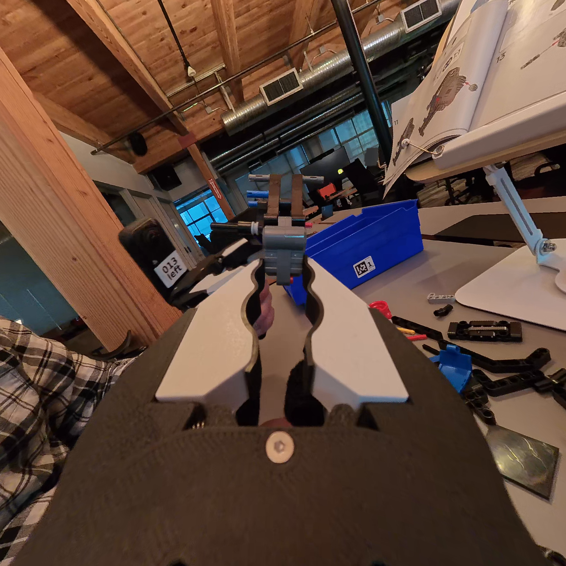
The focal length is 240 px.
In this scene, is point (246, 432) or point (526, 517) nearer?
point (246, 432)

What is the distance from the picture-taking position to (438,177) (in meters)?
0.270

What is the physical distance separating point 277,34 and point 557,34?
209.99 inches

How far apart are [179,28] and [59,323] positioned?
3750 millimetres

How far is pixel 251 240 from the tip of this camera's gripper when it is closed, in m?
0.110

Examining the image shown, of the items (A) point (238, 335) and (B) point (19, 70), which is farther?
(B) point (19, 70)

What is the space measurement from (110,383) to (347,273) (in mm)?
437

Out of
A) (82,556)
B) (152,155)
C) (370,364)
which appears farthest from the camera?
(152,155)

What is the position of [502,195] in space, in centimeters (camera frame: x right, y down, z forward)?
(23.3, -9.2, 25.2)

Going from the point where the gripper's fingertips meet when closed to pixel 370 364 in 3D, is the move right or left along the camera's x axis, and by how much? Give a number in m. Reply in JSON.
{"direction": "right", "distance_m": 0.026}

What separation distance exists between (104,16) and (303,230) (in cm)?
374.6

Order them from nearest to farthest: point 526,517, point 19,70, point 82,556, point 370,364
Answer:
point 82,556, point 370,364, point 526,517, point 19,70

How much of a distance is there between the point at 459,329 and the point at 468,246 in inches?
9.47

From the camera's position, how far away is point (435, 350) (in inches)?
9.63

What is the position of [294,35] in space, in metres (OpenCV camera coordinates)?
(0.197, -4.088, 3.928)

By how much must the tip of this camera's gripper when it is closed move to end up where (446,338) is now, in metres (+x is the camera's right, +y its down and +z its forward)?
(0.177, 0.075, 0.106)

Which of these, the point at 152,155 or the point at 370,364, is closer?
the point at 370,364

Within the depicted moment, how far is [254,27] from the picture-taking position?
350.7 cm

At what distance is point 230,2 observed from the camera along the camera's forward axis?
252.9cm

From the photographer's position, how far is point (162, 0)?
8.479ft

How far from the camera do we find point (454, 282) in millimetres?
339

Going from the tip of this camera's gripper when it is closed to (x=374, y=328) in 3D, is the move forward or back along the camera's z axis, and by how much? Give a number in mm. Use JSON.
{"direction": "back", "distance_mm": 68}

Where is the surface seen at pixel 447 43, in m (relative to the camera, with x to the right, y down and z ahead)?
(0.203, -0.297, 0.294)

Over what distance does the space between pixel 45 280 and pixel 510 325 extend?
3143 millimetres

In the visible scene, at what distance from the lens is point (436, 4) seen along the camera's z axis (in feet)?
13.105

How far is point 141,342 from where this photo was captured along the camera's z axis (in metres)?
0.692

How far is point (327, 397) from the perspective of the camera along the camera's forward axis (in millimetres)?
71
